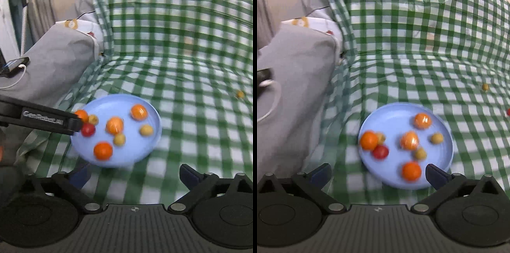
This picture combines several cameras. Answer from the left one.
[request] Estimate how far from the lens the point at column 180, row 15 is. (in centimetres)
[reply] 40.8 centimetres
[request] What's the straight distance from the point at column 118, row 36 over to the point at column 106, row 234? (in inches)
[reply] 25.7 inches
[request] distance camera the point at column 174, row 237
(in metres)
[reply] 0.037 metres
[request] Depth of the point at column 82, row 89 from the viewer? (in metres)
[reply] 0.419 metres
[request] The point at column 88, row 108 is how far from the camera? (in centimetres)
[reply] 35.7 centimetres
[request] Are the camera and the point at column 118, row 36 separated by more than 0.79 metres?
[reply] no
